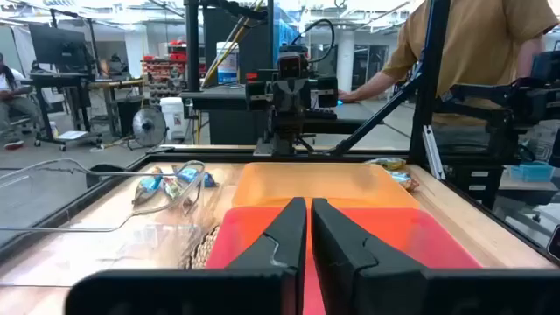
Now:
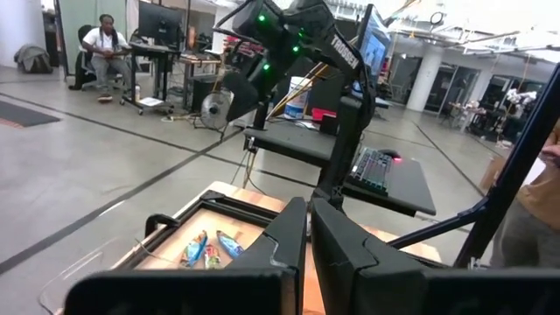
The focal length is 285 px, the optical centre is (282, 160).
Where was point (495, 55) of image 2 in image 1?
[397, 29]
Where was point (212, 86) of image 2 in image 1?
[139, 104]
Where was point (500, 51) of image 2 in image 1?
[399, 23]
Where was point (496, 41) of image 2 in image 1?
[394, 15]
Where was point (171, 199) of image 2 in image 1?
hidden
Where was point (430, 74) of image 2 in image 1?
[348, 57]
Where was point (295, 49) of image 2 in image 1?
moved
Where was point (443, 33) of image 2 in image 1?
[349, 17]
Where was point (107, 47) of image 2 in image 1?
[2, 88]
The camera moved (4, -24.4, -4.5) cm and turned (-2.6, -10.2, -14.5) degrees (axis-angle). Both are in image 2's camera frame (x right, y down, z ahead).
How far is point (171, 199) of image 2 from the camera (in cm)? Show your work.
In image 1: hidden, so can't triangulate
Estimated depth ≈ 238.0 cm
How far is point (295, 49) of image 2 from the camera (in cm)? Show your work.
In image 1: it moved, so can't triangulate
Estimated depth ≈ 50.2 cm
